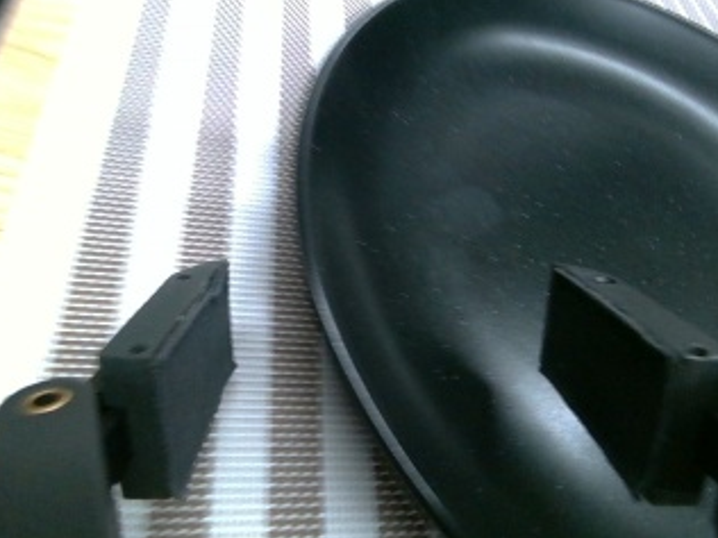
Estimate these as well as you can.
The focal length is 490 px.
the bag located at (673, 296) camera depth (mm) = not in the image
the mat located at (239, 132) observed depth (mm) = 141
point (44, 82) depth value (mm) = 131
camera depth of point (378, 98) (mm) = 143
